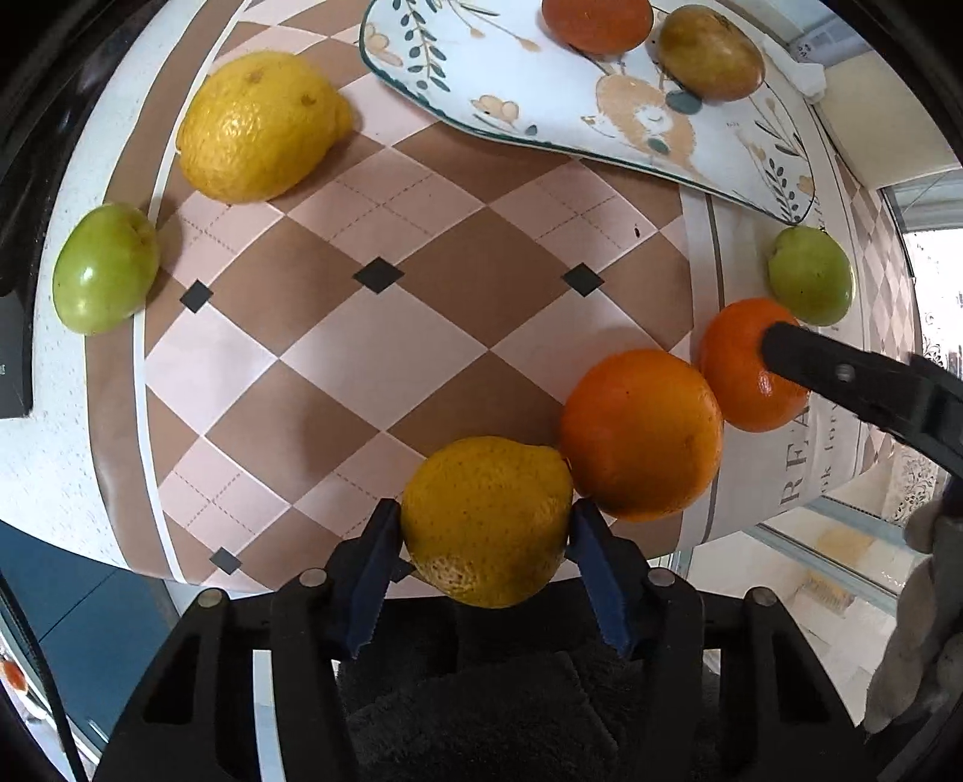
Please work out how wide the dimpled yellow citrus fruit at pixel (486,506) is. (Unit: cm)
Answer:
4.8 cm.
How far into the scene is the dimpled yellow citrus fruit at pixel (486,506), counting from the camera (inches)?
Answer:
3.7 in.
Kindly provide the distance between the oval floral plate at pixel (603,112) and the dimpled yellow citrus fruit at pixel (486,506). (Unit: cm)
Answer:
17.9 cm.
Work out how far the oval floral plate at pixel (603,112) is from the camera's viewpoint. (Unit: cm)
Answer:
12.7 cm.
